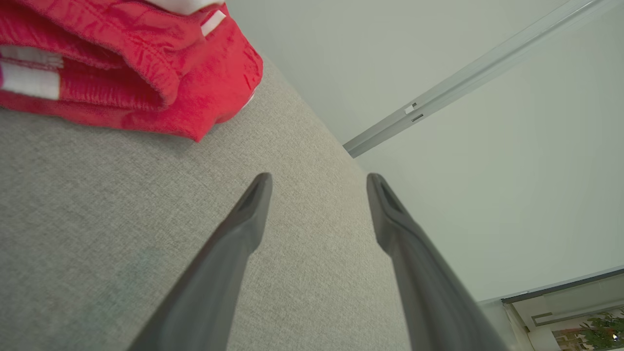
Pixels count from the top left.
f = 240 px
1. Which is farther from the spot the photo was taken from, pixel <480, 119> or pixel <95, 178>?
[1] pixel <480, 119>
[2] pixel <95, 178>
1
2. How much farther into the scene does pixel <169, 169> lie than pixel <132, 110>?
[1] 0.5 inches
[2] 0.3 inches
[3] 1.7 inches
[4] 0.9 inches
4
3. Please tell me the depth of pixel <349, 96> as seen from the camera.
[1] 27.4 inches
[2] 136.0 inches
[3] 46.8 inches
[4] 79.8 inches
1
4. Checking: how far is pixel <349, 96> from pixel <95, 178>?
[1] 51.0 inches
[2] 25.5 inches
2
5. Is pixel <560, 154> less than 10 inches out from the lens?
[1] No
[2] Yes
1
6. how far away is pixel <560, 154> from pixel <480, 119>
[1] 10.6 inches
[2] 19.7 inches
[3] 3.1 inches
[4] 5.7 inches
1
